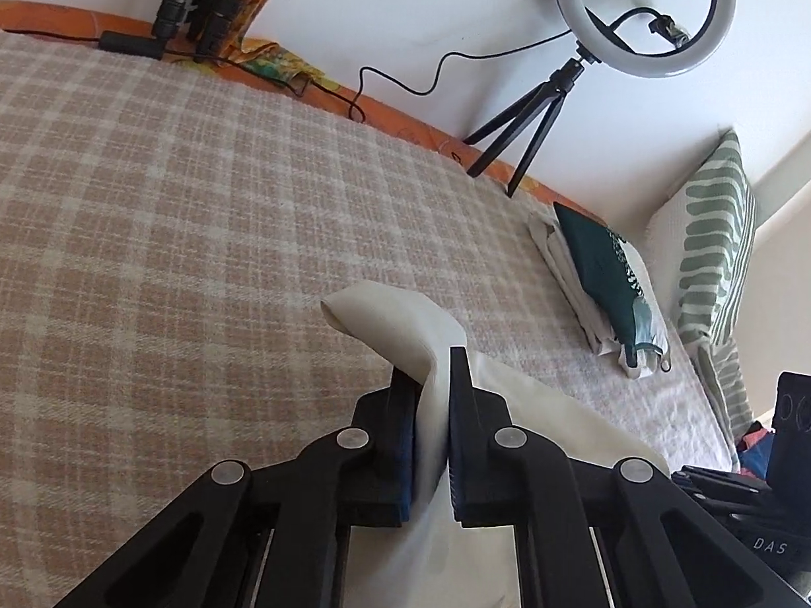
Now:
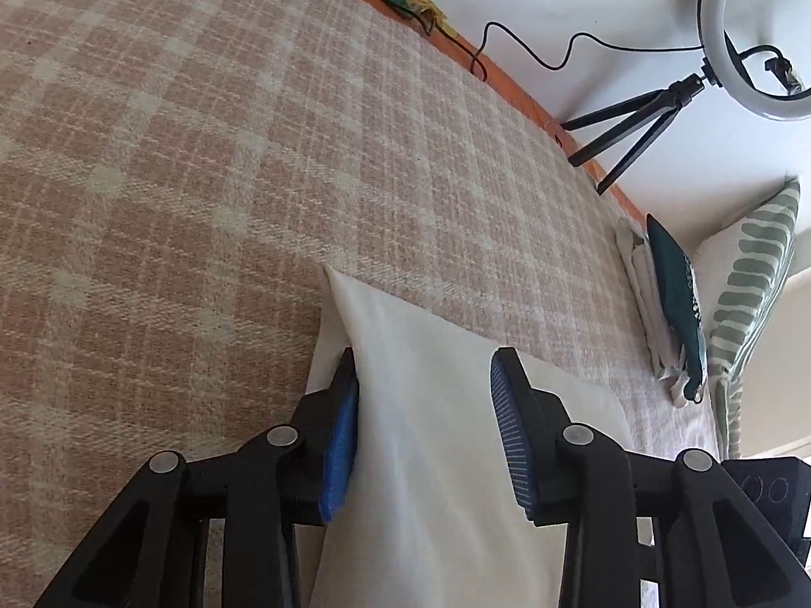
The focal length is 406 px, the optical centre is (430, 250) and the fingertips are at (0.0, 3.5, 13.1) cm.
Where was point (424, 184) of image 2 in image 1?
[288, 222]
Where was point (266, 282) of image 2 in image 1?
[157, 308]
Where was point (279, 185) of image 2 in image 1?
[164, 243]
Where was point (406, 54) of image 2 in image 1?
[277, 119]
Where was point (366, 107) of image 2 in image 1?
[235, 172]
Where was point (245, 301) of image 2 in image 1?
[142, 322]
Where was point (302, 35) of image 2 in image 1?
[181, 128]
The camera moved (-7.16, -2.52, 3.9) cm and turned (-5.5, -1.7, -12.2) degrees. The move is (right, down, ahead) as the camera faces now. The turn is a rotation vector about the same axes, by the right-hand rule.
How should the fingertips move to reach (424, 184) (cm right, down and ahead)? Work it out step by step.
In image 1: (288, 222)
Lens distortion: too large to triangulate
Depth by eye: about 20.4 cm
Right of the camera = (x - centre x) * depth / focal length = (424 - 430) * 20.4 / 406 = -0.3 cm
Down from the camera = (y - centre y) * depth / focal length = (184 - 250) * 20.4 / 406 = -3.3 cm
Offset = (right, down, depth) - fingertips = (-0.3, -3.3, 20.4) - (0.0, 3.5, 13.1) = (-0.3, -6.8, 7.3) cm
Is that point where the fingertips would close? no
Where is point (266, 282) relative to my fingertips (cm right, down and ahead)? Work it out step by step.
In image 1: (157, 308)
Lens distortion: too large to triangulate
Depth by eye: about 12.2 cm
Right of the camera: about -5.2 cm
Down from the camera: about 1.0 cm
Offset = (right, down, depth) - fingertips = (-5.2, 1.0, 12.2) - (0.0, 3.5, 13.1) = (-5.2, -2.5, -0.9) cm
Is that point where the fingertips would close? no
